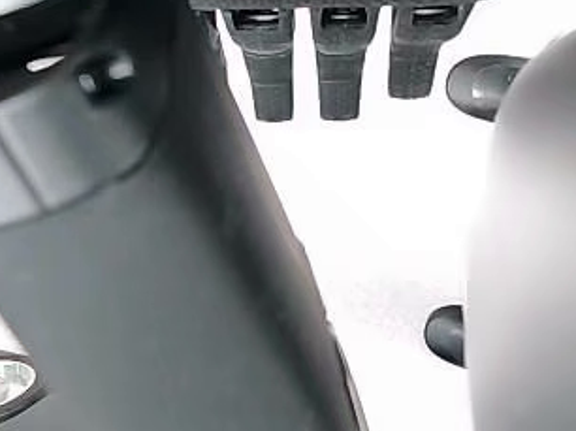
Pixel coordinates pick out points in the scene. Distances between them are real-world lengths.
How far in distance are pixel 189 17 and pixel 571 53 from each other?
87 millimetres

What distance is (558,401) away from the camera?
4.21 inches

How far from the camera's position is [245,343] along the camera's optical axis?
0.072m

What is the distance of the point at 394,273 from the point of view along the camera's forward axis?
60.0 centimetres

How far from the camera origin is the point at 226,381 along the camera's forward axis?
73 millimetres

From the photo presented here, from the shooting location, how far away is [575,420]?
10.4 centimetres

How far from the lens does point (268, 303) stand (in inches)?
2.88

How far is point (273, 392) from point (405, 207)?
0.520 m

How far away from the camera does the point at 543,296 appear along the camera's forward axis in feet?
0.362

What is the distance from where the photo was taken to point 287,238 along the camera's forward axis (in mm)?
76

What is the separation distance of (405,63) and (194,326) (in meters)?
0.113

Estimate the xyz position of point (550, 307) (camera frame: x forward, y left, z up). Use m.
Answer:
(0.109, -0.049, -0.017)

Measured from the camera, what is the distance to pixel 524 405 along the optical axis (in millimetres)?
113

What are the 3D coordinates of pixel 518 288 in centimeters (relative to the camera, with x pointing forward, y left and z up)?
(11.6, -4.6, -1.4)

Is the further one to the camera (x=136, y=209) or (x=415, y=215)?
(x=415, y=215)

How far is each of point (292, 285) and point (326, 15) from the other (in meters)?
0.075

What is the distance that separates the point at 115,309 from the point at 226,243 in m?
0.014

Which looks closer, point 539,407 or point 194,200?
point 194,200

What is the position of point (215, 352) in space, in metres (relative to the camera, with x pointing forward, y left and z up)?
(0.070, 0.009, -0.017)

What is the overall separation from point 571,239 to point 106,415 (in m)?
0.085

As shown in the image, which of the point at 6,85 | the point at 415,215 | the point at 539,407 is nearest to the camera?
the point at 6,85

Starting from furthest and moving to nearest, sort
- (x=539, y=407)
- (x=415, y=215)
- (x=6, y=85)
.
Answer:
1. (x=415, y=215)
2. (x=539, y=407)
3. (x=6, y=85)

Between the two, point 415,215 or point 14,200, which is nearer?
point 14,200
